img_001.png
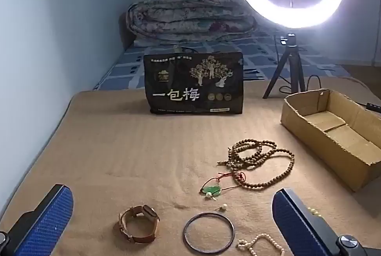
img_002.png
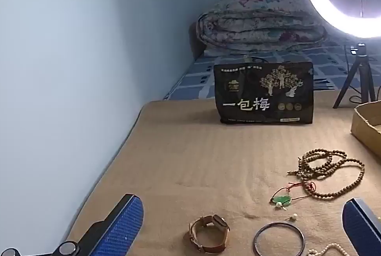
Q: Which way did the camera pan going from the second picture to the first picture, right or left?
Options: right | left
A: right
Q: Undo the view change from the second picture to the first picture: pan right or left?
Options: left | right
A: left
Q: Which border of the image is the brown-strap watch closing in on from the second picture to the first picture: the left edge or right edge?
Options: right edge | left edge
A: left edge
